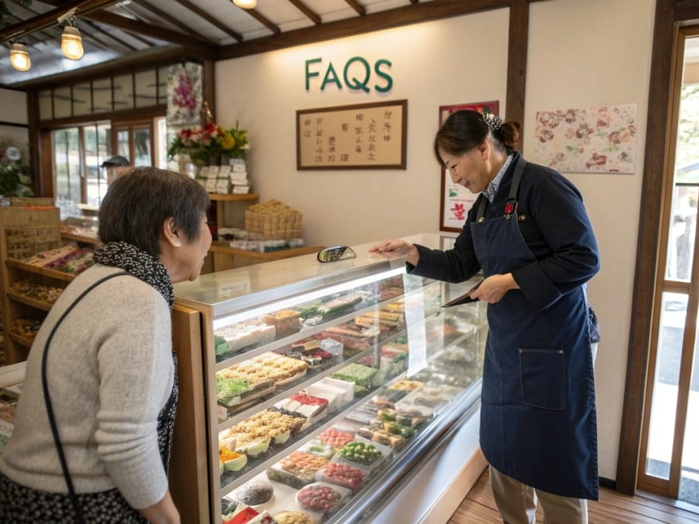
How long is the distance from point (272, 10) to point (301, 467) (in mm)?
3369

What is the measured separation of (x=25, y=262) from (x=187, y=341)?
3504 millimetres

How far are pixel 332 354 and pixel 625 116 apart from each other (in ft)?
7.10

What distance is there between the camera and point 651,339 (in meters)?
2.93

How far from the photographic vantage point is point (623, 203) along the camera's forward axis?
2.86 m

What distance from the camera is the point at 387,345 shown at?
249 centimetres

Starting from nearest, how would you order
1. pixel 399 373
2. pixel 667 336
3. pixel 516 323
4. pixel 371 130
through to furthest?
pixel 516 323 → pixel 399 373 → pixel 667 336 → pixel 371 130

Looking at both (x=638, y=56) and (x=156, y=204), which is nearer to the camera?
(x=156, y=204)

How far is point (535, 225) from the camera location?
1838 mm

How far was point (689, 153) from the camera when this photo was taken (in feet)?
9.12

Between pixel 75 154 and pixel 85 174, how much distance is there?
337 mm

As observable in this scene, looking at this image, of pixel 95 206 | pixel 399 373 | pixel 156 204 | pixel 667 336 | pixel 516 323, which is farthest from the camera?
pixel 95 206

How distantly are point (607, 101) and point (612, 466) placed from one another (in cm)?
224

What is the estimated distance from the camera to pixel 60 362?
1020 millimetres

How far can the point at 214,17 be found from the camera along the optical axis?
4175mm

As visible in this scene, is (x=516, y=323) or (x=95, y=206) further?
(x=95, y=206)

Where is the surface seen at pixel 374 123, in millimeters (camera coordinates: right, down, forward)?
(190, -1064, 3795)

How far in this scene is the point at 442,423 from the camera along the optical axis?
2585mm

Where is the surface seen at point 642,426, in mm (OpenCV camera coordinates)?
(1805, 1011, 2996)

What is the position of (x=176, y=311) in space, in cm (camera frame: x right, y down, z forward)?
(-44, 13, 128)

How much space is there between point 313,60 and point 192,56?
1292 mm

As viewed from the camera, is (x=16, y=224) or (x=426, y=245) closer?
(x=426, y=245)

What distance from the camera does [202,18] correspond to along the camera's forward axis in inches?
164
